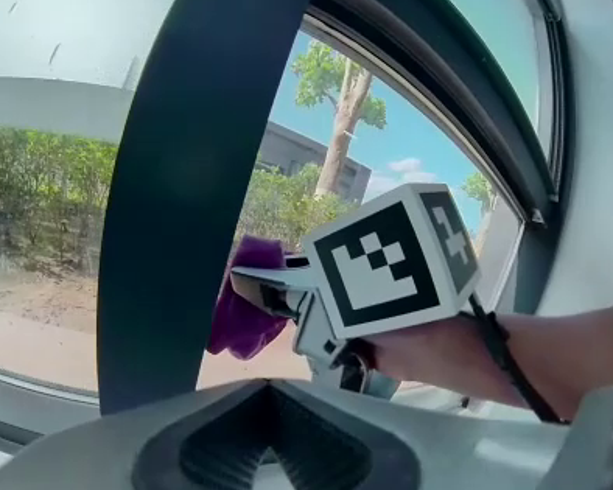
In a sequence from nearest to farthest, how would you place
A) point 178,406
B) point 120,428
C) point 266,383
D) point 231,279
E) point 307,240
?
point 120,428, point 178,406, point 266,383, point 307,240, point 231,279

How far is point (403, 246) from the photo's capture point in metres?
0.104

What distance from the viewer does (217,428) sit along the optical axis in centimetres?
6.2

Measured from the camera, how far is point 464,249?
0.119m

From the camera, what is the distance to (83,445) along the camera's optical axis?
3.2 centimetres

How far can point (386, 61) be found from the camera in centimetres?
28.6

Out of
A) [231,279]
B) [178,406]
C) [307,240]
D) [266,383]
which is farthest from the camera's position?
[231,279]

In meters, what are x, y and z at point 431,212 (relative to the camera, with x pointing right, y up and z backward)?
(0.058, 0.015, -0.106)

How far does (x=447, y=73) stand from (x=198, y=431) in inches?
19.11

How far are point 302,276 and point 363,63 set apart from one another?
0.325m

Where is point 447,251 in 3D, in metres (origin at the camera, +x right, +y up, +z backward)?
(0.065, -0.002, -0.104)

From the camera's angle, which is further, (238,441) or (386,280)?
(386,280)

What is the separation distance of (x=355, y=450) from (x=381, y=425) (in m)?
0.012

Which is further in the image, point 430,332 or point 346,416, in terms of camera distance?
point 430,332

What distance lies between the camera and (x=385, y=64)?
0.292 m

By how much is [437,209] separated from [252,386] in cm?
12.0

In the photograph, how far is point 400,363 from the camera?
0.144m

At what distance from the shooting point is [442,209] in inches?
4.57

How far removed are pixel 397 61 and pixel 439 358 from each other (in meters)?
0.362

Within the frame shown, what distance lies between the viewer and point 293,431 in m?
0.081

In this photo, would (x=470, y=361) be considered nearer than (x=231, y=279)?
Yes

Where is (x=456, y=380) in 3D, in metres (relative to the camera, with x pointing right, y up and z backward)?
(0.097, -0.082, -0.126)

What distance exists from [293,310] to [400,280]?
8.7 centimetres
